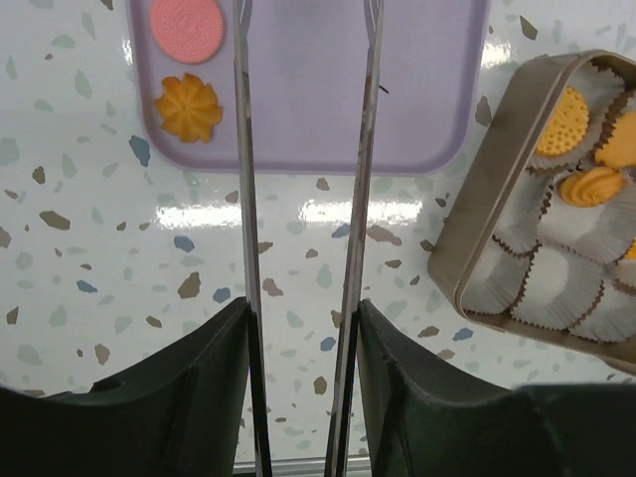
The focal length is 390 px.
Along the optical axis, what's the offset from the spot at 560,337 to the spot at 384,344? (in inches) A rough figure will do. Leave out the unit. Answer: -8
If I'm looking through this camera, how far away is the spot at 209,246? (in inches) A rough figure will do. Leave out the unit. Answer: 12
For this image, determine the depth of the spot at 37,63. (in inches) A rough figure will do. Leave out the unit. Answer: 10
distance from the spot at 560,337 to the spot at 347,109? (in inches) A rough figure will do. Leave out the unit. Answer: 10
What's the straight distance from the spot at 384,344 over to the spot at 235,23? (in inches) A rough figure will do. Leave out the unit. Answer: 9
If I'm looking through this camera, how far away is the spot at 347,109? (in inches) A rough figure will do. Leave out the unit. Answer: 10
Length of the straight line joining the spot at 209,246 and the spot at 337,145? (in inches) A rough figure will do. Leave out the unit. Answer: 5
